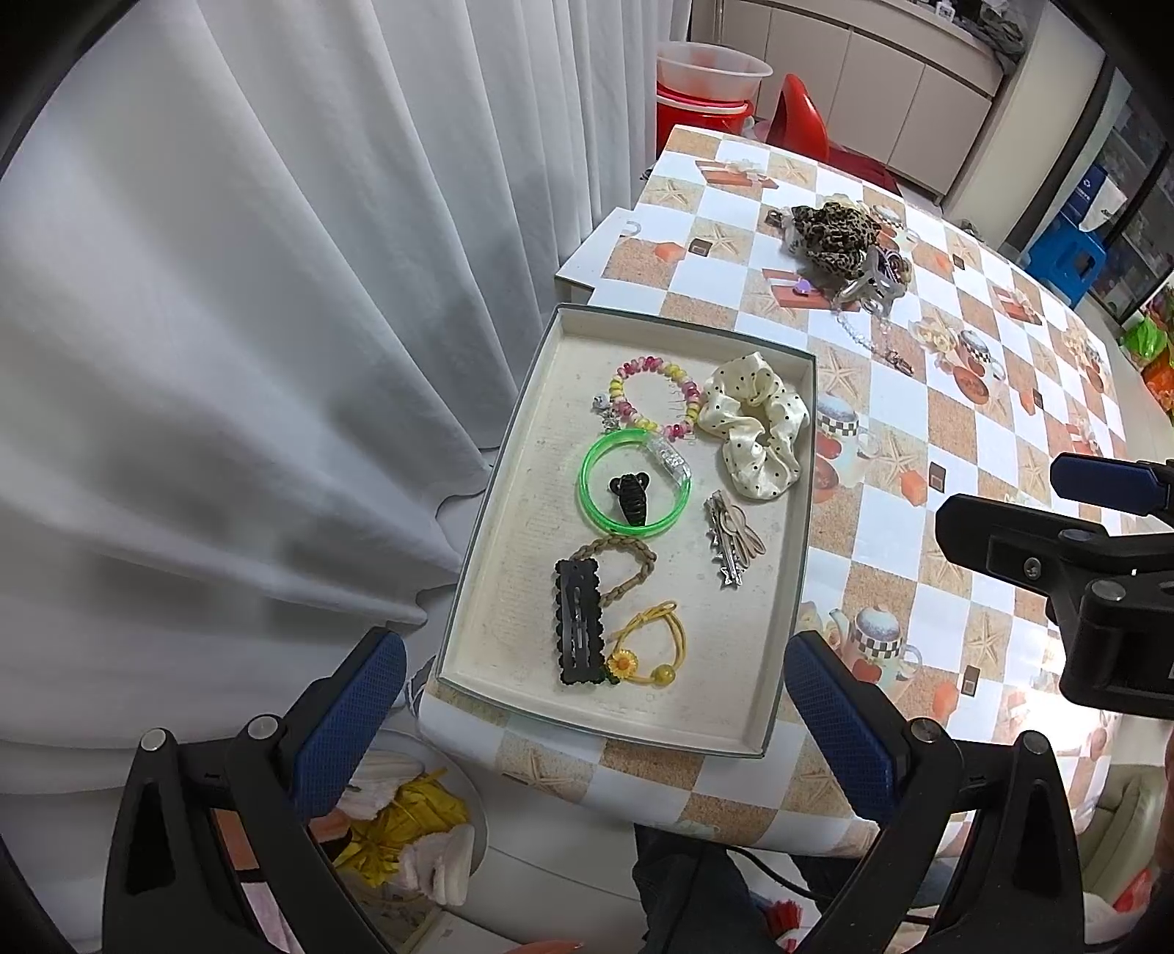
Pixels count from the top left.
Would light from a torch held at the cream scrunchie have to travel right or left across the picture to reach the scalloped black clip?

left

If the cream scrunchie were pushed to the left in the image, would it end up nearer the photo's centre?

yes

